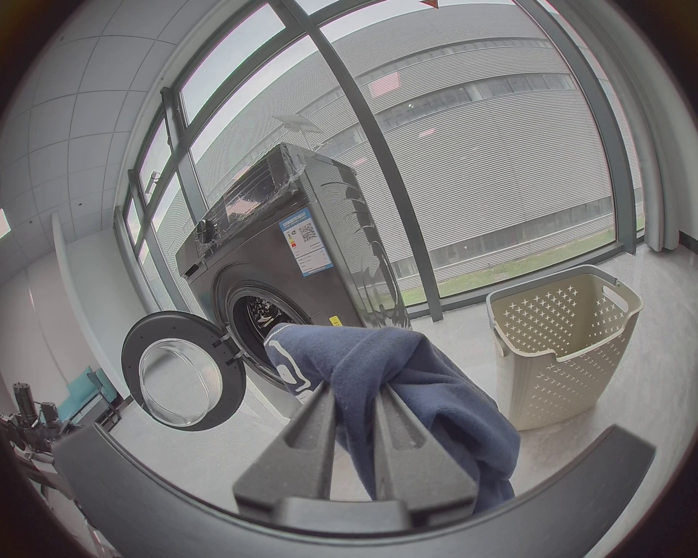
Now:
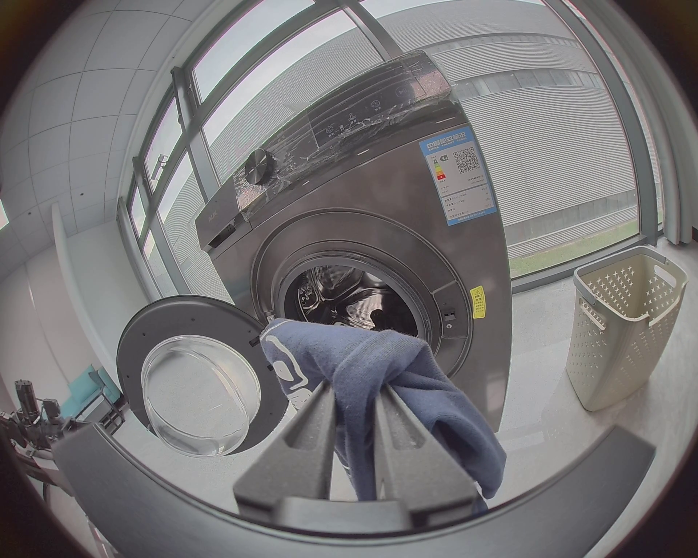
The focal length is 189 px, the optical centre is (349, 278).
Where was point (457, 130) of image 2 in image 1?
[300, 212]
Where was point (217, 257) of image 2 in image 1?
[191, 283]
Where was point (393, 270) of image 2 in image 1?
[284, 301]
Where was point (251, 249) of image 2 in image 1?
[209, 280]
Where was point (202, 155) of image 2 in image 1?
[189, 175]
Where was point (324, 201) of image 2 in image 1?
[240, 257]
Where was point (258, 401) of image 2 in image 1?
[220, 389]
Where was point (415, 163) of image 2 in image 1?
[279, 236]
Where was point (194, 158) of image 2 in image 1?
[181, 178]
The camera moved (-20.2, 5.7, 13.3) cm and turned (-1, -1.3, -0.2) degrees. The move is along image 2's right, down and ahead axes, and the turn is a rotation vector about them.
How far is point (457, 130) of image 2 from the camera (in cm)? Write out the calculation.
Same point in image 1: (300, 212)
Lens distortion: too large to triangulate
Depth ≈ 16.8 cm
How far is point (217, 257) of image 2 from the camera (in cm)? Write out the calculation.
Same point in image 1: (191, 283)
Lens distortion: too large to triangulate
Depth ≈ 40.4 cm
